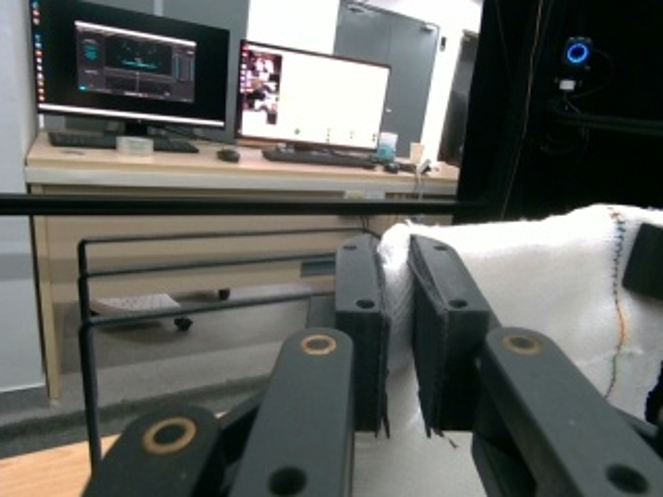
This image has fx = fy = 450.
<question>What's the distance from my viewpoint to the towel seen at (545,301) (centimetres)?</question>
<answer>~15.3 centimetres</answer>
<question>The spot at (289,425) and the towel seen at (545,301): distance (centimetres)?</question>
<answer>~12.8 centimetres</answer>
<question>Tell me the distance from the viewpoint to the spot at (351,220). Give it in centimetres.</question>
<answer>~169.7 centimetres</answer>
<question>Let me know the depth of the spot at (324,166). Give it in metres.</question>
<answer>~1.709 metres</answer>
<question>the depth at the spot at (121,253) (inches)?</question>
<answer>~53.6 inches</answer>
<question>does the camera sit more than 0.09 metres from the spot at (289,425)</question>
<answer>no</answer>
